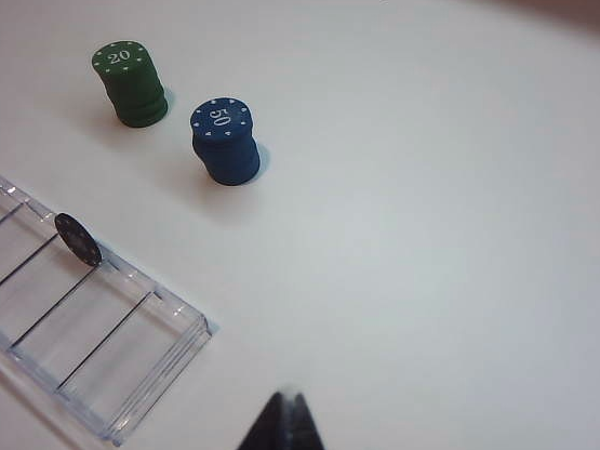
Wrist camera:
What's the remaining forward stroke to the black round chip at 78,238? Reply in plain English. About 17.8 centimetres, forward only.
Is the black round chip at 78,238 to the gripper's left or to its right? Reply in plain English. Left, judging by the image.
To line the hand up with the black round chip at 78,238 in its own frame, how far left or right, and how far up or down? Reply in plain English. It's 14.9 centimetres left and 9.2 centimetres down in the gripper's frame.
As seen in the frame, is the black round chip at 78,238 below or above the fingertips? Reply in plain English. The black round chip at 78,238 appears above the fingertips in the frame.
